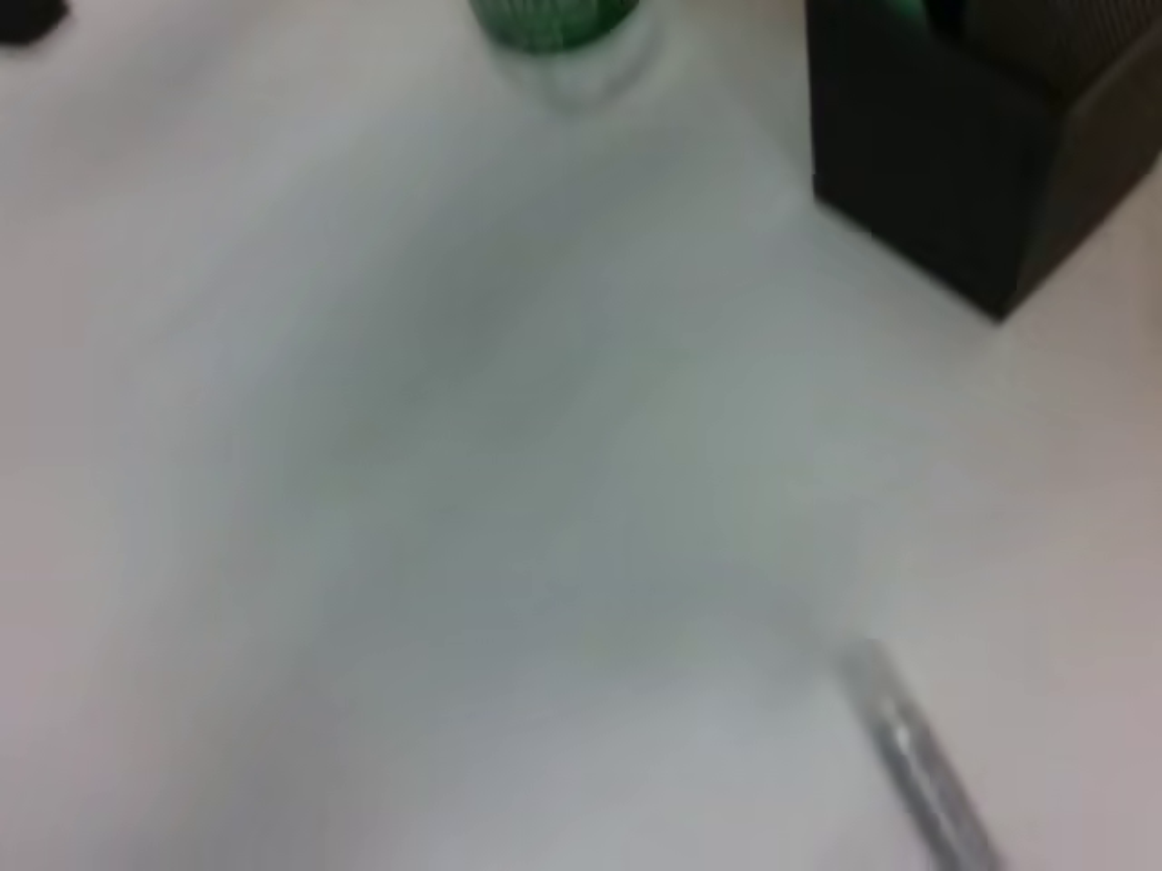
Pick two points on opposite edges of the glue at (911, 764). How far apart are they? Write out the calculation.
Real size: about 1.5 cm
Opposite edges: (888, 777), (941, 750)
Apparent size = sqrt((941 - 888)^2 + (777 - 750)^2) = 59 px
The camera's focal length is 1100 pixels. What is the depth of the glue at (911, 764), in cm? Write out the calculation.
Depth = focal length * real size / apparent size = 1100 * 1.5 / 59 = 28.0 cm
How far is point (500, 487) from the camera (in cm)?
33.9
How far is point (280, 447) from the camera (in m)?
0.361
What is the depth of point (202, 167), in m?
0.408
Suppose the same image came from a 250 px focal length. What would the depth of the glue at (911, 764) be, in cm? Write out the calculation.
Depth = focal length * real size / apparent size = 250 * 1.5 / 59 = 6.4 cm
